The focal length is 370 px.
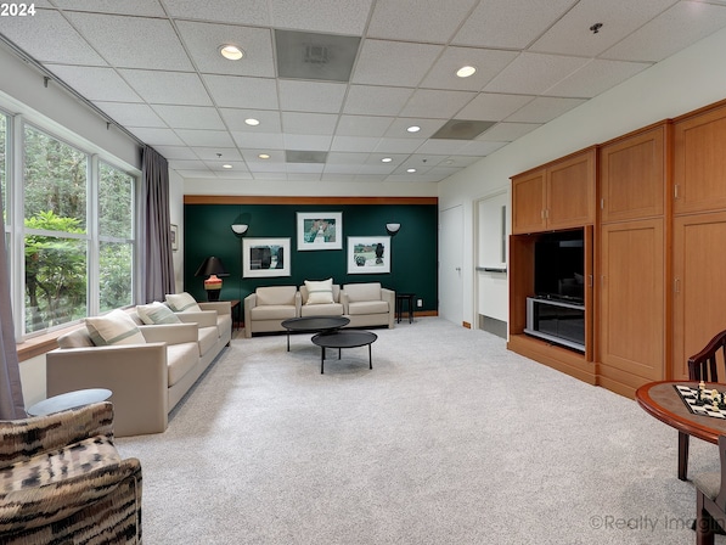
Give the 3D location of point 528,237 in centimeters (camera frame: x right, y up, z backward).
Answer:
(232, 49, -509)

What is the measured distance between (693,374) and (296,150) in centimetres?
508

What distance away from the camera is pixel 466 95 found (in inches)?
145

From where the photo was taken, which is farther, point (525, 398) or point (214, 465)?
point (525, 398)

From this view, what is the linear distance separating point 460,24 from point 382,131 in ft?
7.28

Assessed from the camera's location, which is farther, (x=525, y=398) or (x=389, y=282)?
(x=389, y=282)

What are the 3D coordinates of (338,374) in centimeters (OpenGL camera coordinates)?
(-27, -115, -416)

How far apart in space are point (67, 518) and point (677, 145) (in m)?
4.20

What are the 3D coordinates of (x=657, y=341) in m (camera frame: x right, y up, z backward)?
(2.50, -0.58, -3.07)

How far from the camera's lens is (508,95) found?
12.1 ft

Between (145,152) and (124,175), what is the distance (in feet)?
1.39

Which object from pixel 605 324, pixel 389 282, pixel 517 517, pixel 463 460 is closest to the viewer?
pixel 517 517

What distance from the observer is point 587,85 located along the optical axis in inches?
139

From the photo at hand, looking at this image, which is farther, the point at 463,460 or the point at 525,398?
the point at 525,398

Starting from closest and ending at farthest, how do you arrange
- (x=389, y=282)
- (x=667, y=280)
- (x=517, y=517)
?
1. (x=517, y=517)
2. (x=667, y=280)
3. (x=389, y=282)

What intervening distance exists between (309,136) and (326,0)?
104 inches

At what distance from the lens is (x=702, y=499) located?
4.54 feet

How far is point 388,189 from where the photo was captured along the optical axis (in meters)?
7.83

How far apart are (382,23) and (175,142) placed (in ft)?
12.2

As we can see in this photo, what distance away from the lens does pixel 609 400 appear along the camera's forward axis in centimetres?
325

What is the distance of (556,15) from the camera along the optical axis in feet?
8.09

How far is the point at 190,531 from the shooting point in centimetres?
176

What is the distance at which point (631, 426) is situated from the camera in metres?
2.74
